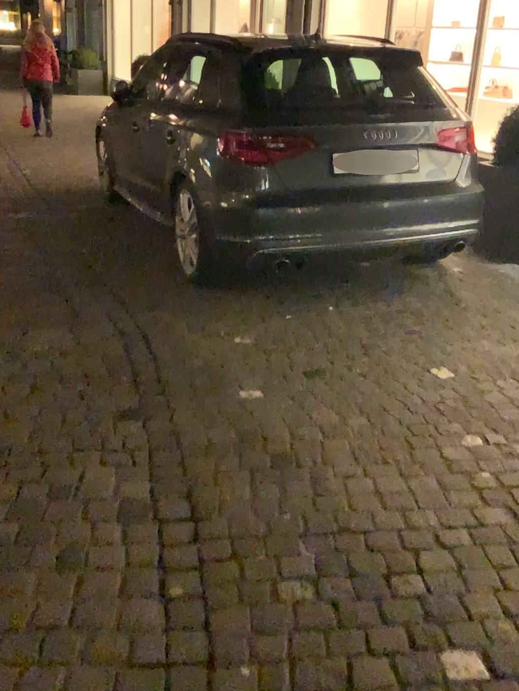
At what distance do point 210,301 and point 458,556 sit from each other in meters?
2.41

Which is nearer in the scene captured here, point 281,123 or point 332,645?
point 332,645

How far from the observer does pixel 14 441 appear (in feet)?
9.09

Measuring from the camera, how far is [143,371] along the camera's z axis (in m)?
3.41

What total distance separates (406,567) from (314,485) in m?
0.48

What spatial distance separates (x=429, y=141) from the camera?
13.9 feet

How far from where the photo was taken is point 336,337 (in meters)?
3.80

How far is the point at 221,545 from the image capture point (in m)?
2.26

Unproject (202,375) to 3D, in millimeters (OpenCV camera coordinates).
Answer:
(-241, 125, 3388)

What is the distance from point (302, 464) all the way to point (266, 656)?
0.91 meters

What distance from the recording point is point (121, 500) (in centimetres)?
246

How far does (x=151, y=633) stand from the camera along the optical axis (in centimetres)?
192

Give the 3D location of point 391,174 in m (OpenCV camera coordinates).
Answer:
(0.71, -0.91, 4.15)

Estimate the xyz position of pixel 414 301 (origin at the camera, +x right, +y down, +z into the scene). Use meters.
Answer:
(0.85, -0.25, 4.30)

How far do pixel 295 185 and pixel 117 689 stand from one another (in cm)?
280

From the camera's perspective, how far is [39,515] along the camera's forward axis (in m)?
2.36

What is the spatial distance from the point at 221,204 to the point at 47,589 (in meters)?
2.48

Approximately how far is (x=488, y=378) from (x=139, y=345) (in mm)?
1579

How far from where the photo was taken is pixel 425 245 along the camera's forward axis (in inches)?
170
